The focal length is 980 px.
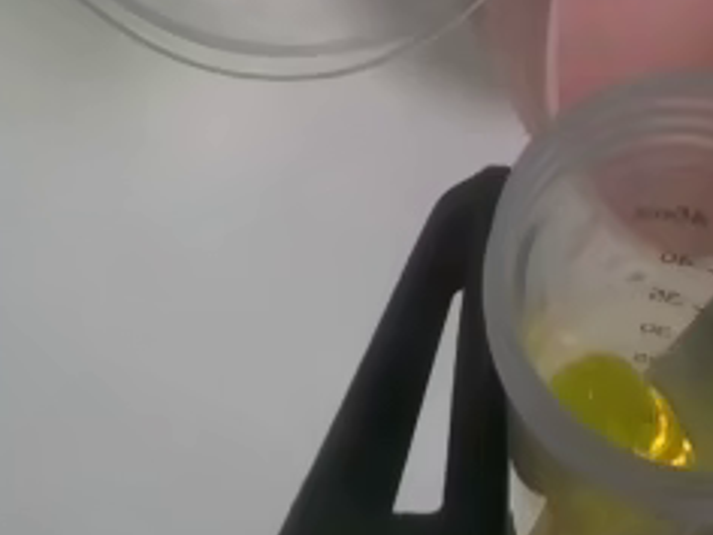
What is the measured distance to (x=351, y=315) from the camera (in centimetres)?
29.7

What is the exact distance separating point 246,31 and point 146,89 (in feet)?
0.086

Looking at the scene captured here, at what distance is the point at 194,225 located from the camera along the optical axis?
260mm

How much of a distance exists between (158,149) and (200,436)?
0.297 feet

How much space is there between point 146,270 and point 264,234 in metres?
0.031

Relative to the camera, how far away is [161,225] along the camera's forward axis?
0.841ft

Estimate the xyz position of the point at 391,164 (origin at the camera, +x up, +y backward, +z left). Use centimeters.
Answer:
(2.9, -27.6, -1.1)

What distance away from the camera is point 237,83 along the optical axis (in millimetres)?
245

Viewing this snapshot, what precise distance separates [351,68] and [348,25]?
0.011 metres

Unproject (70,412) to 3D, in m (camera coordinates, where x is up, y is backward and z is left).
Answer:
(-0.037, -0.272, 0.071)

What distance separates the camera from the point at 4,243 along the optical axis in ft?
0.795

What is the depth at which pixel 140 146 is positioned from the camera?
24.3 centimetres

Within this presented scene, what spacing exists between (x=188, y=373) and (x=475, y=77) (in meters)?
0.113

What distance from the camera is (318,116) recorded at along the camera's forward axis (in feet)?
0.850

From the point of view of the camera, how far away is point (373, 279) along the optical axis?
294mm

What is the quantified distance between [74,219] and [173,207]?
0.023 meters

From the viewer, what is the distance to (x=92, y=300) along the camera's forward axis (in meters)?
0.258

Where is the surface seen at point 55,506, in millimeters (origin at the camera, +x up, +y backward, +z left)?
(-64, -285, 78)
